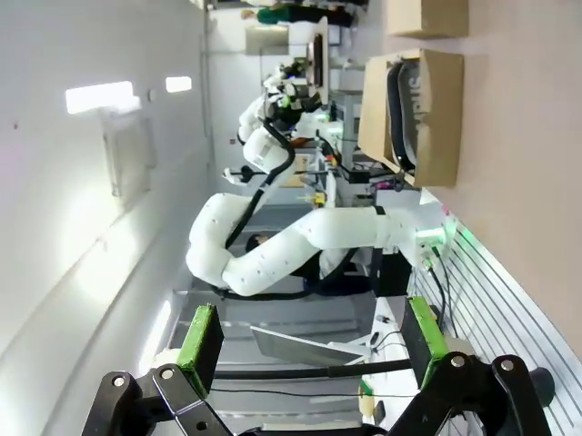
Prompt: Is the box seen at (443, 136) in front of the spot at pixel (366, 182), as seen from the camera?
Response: Yep.

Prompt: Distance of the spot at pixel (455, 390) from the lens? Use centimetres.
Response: 8.5 cm.

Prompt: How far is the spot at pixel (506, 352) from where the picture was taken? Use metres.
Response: 0.549 m.

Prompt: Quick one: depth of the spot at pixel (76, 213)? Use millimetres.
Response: 2009 mm.

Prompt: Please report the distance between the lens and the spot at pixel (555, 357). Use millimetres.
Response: 403 mm.

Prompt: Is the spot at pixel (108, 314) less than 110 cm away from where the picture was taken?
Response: Nope.

